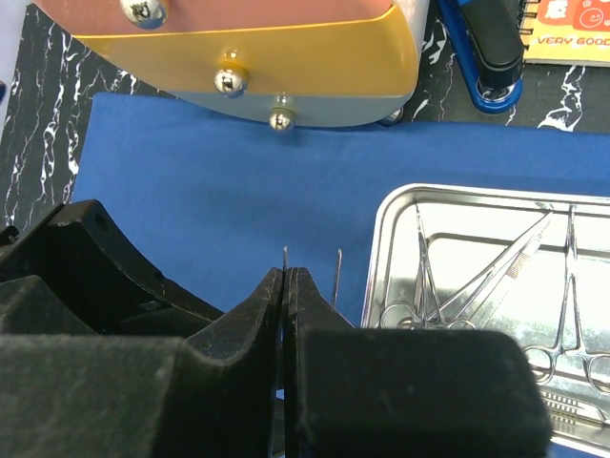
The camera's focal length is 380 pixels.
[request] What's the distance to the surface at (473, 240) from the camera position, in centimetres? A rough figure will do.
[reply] 30cm
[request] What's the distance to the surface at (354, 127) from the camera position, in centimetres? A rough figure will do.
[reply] 34cm
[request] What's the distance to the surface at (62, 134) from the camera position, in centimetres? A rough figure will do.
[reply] 51cm
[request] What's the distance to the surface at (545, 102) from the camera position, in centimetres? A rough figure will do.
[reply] 29cm
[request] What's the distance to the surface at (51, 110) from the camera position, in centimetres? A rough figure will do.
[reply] 53cm
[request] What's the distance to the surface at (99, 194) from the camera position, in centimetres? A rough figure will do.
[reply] 47cm
